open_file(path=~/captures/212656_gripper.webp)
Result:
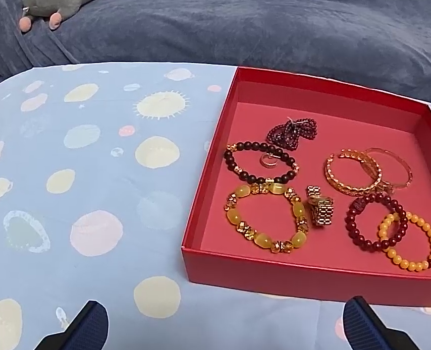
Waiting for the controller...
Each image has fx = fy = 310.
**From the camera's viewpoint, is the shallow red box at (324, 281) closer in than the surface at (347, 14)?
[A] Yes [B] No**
A

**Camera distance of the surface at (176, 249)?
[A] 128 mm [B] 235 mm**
B

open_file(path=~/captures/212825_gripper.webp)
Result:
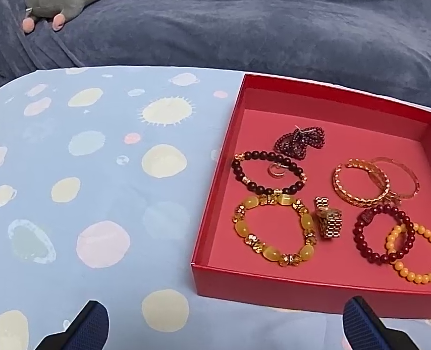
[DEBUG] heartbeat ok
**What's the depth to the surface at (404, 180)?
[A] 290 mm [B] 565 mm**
A

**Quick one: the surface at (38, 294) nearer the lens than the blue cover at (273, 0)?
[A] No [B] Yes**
B

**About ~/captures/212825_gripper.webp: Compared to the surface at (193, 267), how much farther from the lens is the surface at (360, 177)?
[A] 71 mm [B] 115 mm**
B

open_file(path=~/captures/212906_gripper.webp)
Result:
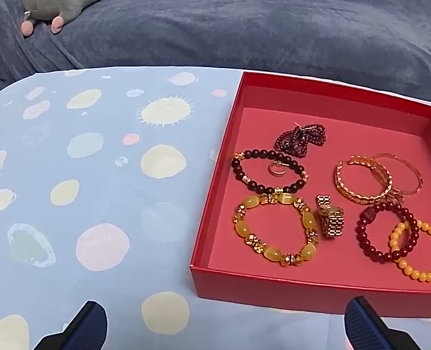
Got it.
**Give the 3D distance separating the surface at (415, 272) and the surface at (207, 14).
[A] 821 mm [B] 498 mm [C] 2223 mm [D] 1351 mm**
A

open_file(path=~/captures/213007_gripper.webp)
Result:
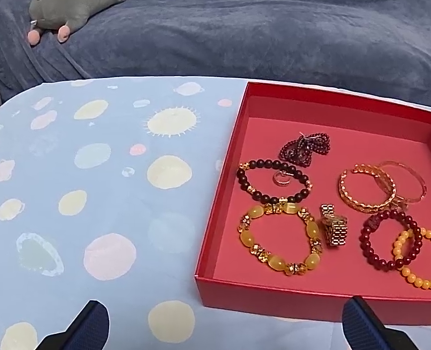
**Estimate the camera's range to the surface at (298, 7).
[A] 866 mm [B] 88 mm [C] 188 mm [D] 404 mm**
A

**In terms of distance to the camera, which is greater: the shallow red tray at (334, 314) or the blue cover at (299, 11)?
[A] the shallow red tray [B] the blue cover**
B

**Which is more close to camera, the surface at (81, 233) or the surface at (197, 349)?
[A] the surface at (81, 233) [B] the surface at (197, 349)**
B

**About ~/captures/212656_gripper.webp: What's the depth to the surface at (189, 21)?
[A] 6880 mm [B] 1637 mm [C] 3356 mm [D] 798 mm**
D

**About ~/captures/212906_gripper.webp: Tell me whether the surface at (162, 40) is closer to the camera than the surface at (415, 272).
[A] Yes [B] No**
B

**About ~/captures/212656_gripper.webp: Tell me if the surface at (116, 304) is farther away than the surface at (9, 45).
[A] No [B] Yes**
A

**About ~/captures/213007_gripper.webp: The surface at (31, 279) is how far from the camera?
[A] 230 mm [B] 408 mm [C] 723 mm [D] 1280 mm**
A

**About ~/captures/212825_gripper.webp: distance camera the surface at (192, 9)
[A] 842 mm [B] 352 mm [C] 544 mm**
A

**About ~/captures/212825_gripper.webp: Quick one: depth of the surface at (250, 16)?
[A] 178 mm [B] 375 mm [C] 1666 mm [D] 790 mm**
D

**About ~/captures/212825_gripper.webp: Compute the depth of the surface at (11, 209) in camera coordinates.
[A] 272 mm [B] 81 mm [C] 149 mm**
A

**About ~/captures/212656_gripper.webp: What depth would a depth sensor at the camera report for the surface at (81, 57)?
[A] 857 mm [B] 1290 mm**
A

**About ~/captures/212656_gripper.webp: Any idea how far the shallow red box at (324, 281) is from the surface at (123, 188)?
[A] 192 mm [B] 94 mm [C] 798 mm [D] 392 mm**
A

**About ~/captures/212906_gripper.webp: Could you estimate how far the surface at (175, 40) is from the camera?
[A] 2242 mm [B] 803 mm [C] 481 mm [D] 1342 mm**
B

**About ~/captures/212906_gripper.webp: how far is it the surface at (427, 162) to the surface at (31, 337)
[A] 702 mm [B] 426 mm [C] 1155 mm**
B

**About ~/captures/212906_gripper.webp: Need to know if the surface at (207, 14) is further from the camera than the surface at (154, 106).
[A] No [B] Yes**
B

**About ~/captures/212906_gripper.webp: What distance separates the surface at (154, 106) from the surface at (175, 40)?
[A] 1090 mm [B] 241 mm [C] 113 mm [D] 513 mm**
D

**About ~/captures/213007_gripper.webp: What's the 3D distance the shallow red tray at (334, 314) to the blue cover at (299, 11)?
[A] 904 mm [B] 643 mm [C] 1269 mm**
A

